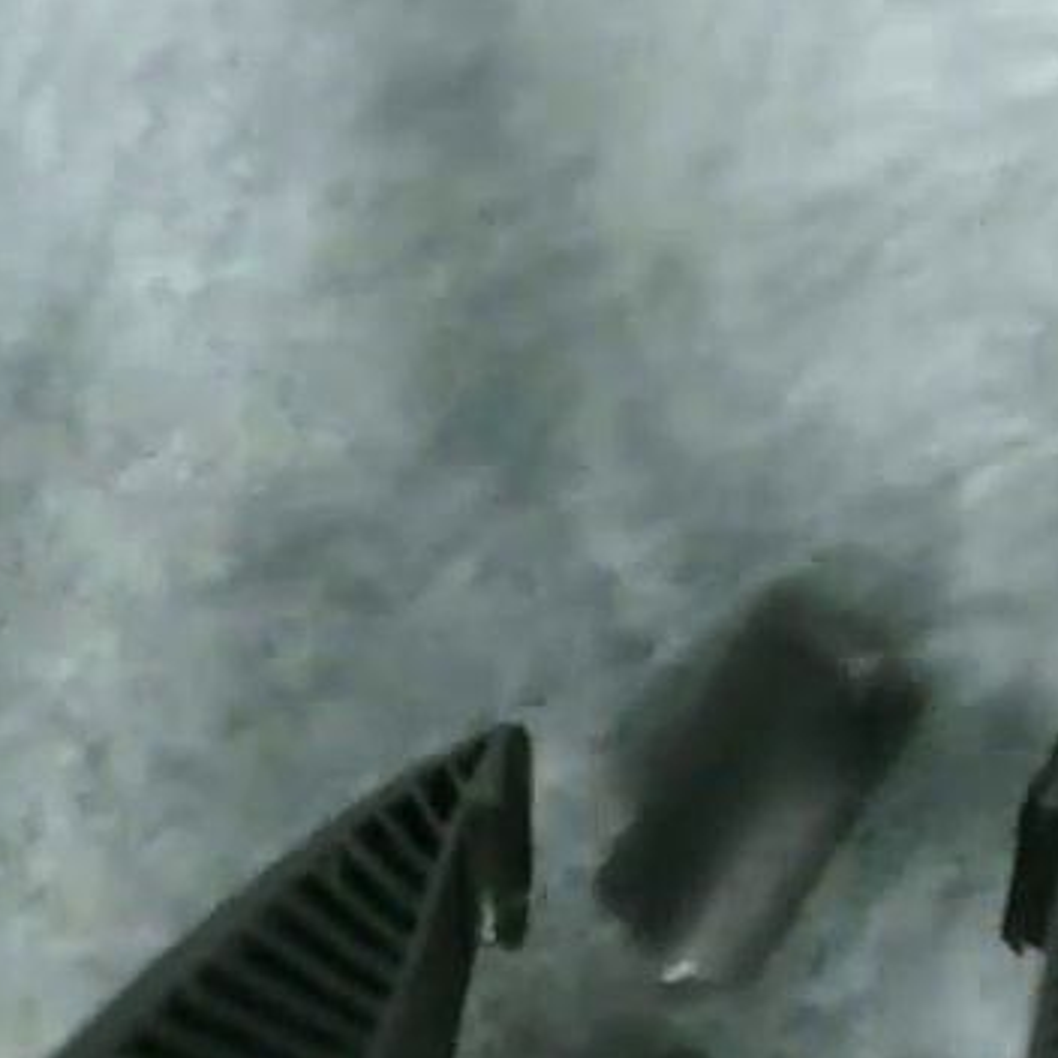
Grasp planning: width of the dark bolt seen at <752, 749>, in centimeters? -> Just about 1.9 cm.
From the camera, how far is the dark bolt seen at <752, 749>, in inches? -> The depth is 4.8 in.
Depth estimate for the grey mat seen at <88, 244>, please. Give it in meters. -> Around 0.176 m.
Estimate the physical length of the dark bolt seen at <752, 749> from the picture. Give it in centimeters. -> I'd say 3.5 cm.
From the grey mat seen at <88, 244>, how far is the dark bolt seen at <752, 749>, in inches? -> Close to 4.5 in.
